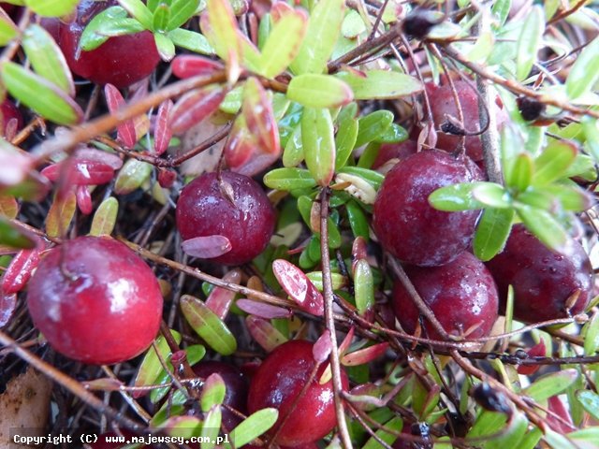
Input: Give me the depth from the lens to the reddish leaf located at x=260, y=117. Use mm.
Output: The reddish leaf located at x=260, y=117 sits about 104 millimetres away.
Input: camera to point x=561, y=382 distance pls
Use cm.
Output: Depth: 11.9 centimetres.
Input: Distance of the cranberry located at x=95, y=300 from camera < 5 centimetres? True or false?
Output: False.
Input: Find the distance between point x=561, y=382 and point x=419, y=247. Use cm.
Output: About 2.8 centimetres.
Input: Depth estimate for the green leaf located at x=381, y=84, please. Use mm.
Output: Close to 118 millimetres.
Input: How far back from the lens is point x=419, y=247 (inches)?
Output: About 4.7 inches.
